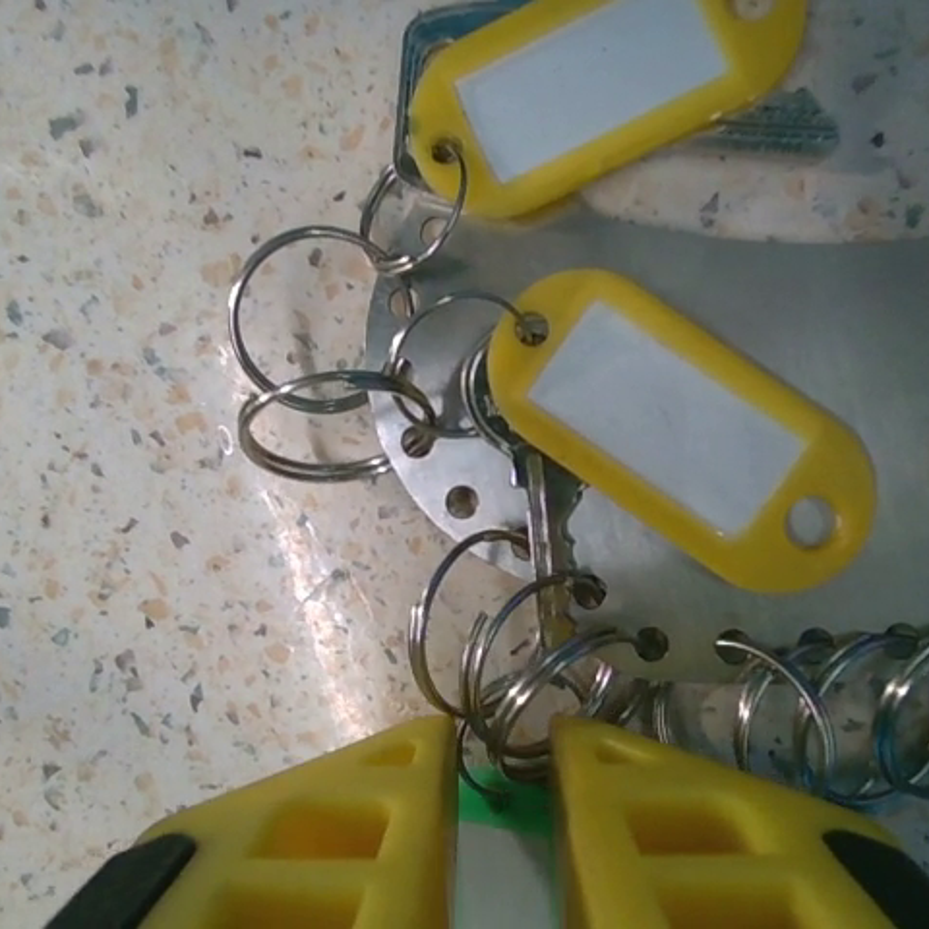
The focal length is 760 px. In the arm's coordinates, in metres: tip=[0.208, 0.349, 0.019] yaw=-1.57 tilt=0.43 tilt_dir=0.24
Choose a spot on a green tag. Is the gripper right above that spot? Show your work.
Green tag: pixel (500, 823)
Going straight down, the gripper lands at: (507, 737)
Offset right in the image ≈ -0.002 m
Offset up in the image ≈ -0.012 m
Image right, in the arm's axes = (cos(yaw), sin(yaw)) = (cos(-1.57), sin(-1.57)) = (0.001, -1.000)
Image up, in the arm's axes = (-sin(yaw), cos(yaw)) = (1.000, 0.001)
Move = offset right × image right + offset up × image up = -0.002 × (0.001, -1.000) + (-0.012) × (1.000, 0.001) = (-0.012, 0.002) m
Target = tip + move = (0.208, 0.349) + (-0.012, 0.002) = (0.196, 0.351) m
Length of the move = √((-0.012)² + 0.002²) = 0.012 m
Lined up (within 0.02 m)? 0.012 < 0.02, so yes
